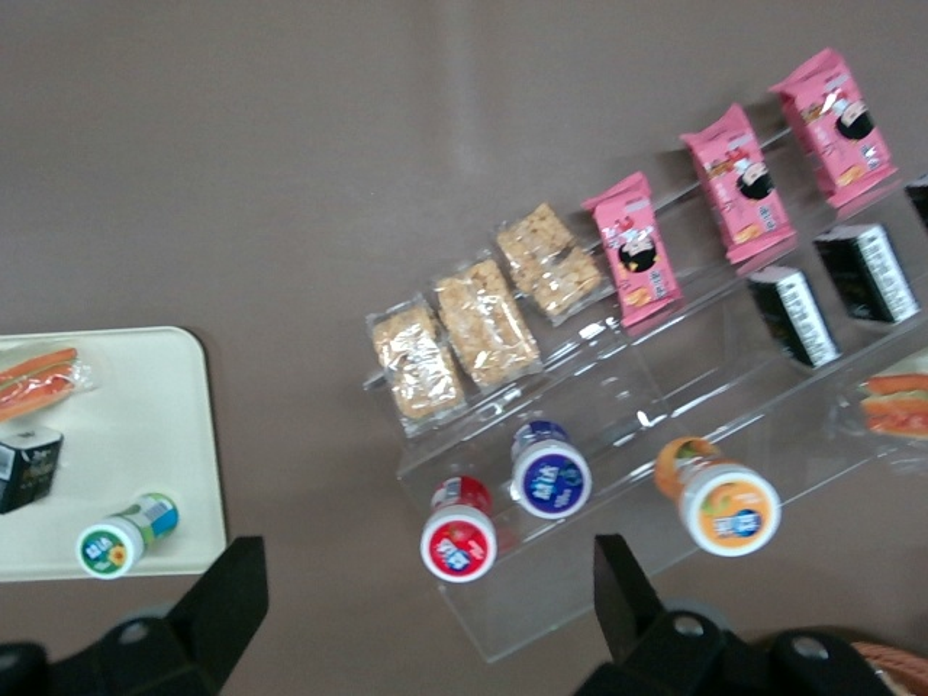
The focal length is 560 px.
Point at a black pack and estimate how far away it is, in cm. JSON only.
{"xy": [26, 467], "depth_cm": 54.7}
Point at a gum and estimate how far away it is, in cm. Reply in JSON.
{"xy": [122, 535], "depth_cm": 51.4}
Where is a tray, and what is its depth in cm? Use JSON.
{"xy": [144, 421], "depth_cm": 58.4}
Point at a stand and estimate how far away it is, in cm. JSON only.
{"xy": [637, 421], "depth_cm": 55.6}
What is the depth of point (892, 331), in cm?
41.5
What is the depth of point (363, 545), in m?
0.595
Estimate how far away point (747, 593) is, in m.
0.589
